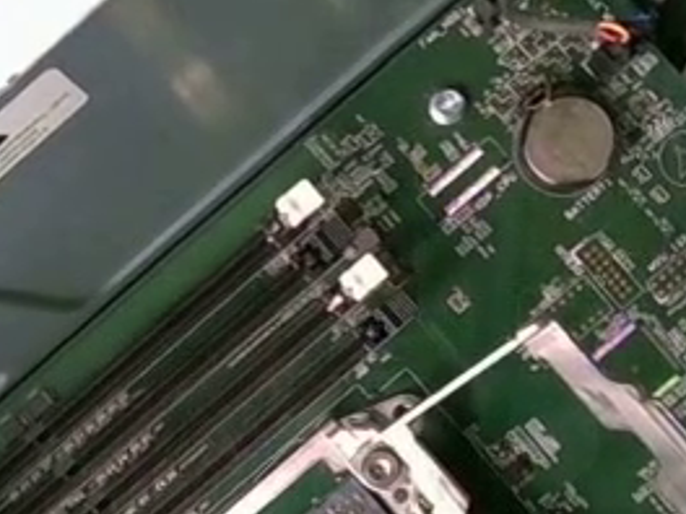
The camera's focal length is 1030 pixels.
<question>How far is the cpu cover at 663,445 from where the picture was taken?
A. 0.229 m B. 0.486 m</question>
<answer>A.</answer>
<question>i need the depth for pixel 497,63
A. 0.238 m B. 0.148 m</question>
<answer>A.</answer>
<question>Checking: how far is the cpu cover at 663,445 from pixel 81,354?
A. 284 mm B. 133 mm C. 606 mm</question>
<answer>B.</answer>
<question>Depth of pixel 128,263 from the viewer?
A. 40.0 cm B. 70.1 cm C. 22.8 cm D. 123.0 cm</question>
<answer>C.</answer>
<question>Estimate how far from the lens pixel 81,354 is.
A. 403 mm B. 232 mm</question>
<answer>B.</answer>
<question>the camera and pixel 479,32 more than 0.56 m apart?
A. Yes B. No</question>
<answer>B.</answer>
